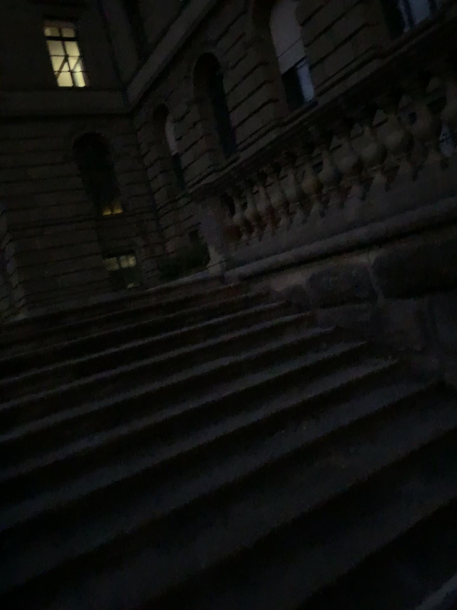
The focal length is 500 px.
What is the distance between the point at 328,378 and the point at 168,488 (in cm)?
152

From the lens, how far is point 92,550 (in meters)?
2.34

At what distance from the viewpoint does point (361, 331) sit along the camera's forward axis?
13.8 ft

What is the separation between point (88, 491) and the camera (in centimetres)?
271

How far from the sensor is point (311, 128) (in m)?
4.49

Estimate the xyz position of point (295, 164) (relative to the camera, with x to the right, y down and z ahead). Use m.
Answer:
(0.67, -1.32, 4.97)

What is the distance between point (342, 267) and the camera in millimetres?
4316

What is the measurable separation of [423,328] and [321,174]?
173 centimetres

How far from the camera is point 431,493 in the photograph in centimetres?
262

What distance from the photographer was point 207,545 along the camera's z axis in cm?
236

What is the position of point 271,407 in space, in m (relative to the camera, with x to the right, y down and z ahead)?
(0.30, 0.73, 3.39)

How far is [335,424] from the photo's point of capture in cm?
329

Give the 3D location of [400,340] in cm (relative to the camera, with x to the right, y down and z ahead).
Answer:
(134, 33, 392)

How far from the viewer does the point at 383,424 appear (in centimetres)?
331

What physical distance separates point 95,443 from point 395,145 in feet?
9.98
